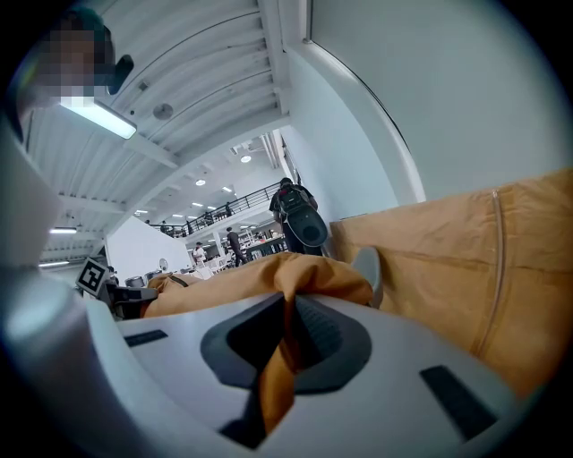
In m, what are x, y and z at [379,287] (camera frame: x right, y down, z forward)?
(0.504, 0.340, 0.620)

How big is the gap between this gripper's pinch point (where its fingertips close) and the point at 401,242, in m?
0.74

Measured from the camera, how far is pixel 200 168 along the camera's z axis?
5.96 metres

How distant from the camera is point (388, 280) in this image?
29.48 inches

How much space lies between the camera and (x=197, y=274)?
2.46 m

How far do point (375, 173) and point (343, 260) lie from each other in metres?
1.17

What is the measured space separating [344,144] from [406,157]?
40.9cm

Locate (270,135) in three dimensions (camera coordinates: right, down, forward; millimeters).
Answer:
(-672, -3659, 4836)

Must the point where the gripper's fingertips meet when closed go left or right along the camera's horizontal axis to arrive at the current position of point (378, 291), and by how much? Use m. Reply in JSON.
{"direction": "right", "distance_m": 0.502}

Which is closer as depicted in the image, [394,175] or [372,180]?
[394,175]

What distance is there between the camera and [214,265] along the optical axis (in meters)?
4.18

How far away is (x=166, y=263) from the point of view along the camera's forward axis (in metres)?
4.34

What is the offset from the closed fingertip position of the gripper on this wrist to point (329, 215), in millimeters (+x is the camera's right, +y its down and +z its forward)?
(585, -203, 1718)

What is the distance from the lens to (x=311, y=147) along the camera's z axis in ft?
4.74

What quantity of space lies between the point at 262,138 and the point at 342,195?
5.17m

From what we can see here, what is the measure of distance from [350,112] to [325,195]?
112.9cm

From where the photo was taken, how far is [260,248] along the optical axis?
2372 mm

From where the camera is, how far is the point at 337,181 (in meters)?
1.17

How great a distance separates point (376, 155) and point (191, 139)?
7.844 ft

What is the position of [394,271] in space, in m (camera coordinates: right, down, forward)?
(0.646, 0.276, 0.667)

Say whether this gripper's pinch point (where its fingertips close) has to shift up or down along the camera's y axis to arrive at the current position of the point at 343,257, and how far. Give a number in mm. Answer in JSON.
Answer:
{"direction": "down", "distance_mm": 317}

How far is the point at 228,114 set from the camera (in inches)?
59.02

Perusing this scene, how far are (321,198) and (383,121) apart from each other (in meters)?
1.35

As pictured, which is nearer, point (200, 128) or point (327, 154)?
point (327, 154)

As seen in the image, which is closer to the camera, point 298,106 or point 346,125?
point 346,125

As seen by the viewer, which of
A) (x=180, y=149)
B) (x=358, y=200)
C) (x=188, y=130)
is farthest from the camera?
(x=180, y=149)

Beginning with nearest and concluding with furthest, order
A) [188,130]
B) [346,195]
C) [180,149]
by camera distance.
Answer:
1. [346,195]
2. [188,130]
3. [180,149]
